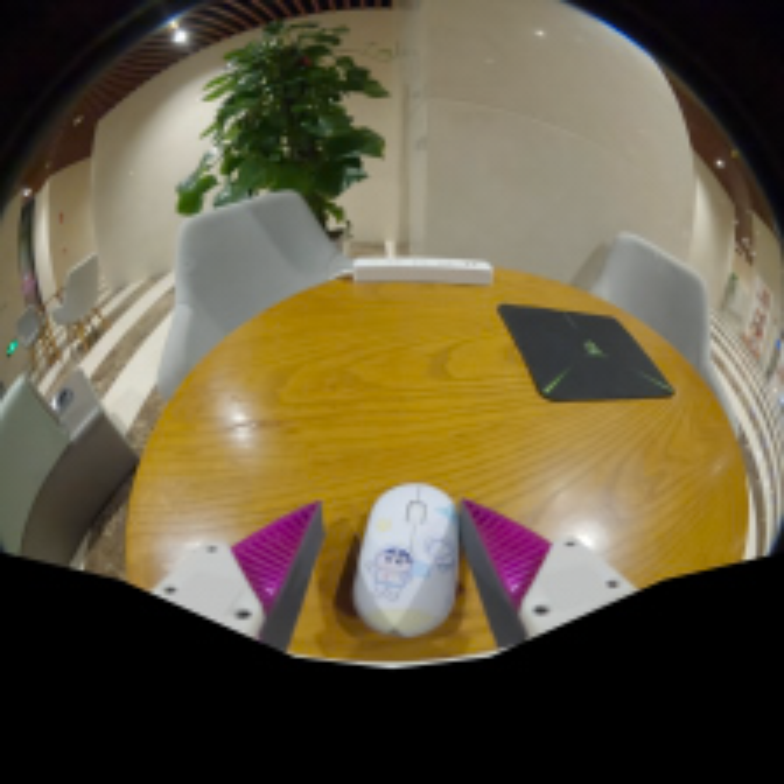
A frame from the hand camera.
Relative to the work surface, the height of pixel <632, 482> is 0 mm.
